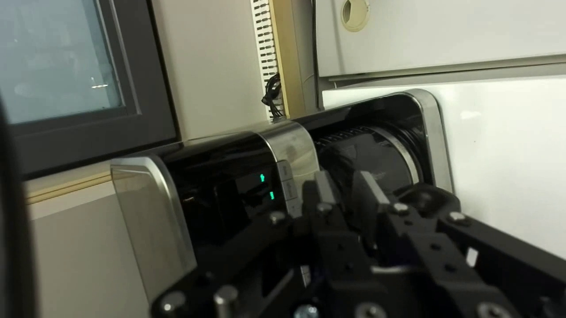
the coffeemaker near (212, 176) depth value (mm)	231
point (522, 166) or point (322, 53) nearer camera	point (522, 166)
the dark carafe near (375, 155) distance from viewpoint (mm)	381
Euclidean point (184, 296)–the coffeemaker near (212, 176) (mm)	153
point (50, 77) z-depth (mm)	492
